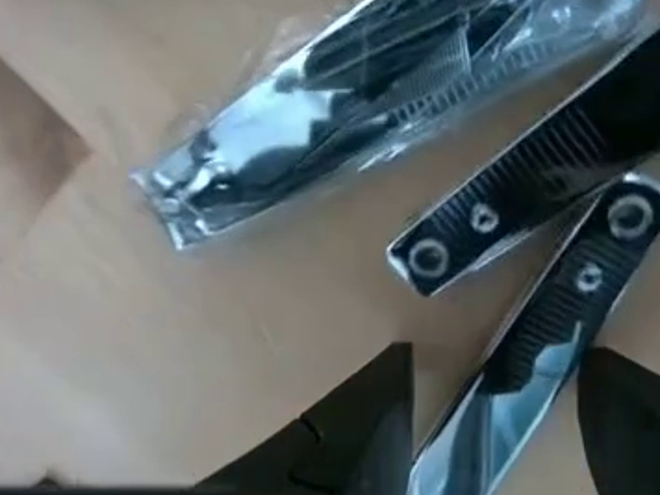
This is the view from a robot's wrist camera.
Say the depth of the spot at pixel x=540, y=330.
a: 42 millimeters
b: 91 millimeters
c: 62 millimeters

b

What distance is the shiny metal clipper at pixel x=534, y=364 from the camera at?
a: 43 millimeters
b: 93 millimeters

b

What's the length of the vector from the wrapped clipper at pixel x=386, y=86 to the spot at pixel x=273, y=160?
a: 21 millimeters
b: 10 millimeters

a

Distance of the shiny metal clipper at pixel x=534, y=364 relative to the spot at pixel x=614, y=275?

20 millimeters

